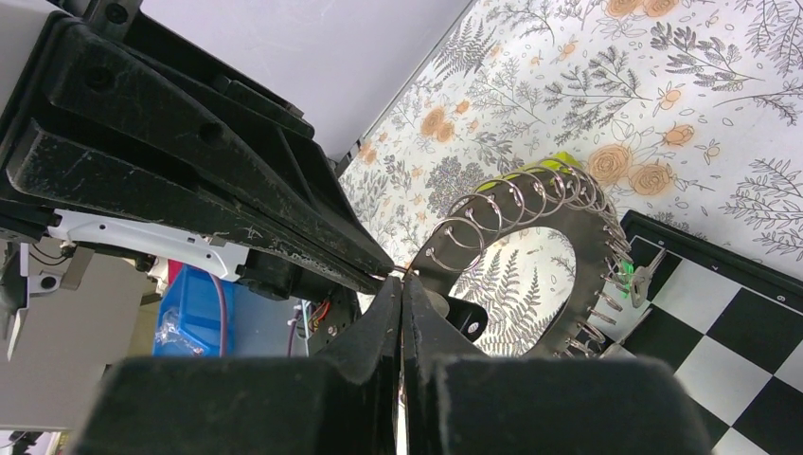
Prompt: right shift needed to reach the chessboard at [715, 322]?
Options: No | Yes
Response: Yes

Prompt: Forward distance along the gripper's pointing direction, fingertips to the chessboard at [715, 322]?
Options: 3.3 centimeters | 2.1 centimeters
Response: 3.3 centimeters

